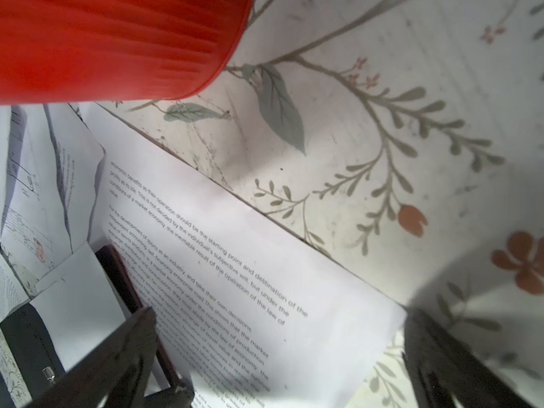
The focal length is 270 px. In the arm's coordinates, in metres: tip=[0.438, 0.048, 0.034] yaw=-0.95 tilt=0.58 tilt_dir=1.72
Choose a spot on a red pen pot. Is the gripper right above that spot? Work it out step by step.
Red pen pot: pixel (51, 21)
Where the gripper would land: (306, 287)
Gap right in the image ≈ -0.035 m
Gap up in the image ≈ 0.087 m
Image right, in the arm's axes = (cos(yaw), sin(yaw)) = (cos(-0.95), sin(-0.95)) = (0.582, -0.813)
Image up, in the arm's axes = (-sin(yaw), cos(yaw)) = (0.813, 0.582)
Move = gap right * image right + gap up * image up = -0.035 * (0.582, -0.813) + 0.087 * (0.813, 0.582) = (0.050, 0.079) m
New position = tip + move = (0.438, 0.048) + (0.050, 0.079) = (0.488, 0.127) m
Distance to move = sqrt(0.050^2 + 0.079^2) = 0.093 m
Lined up (within 0.02 m)? 0.093 >= 0.02, so no
